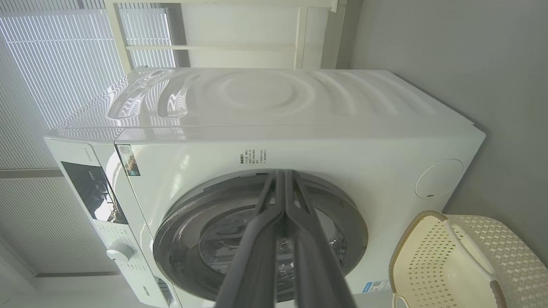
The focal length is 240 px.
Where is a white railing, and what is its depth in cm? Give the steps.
Pixel: (305, 2)
Opposite edges: (108, 18), (306, 18)
Apparent span = 306 - 108 = 198 px
Physical span ≈ 92.2 cm
Depth = focal length · physical span / apparent span = 240 · 92.2 / 198 = 111.8 cm
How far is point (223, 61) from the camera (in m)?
1.347
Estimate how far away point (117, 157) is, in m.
0.412
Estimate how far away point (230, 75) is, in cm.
70.2
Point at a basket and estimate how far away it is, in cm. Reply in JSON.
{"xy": [446, 265], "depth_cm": 59.1}
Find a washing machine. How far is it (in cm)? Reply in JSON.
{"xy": [168, 151], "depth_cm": 41.0}
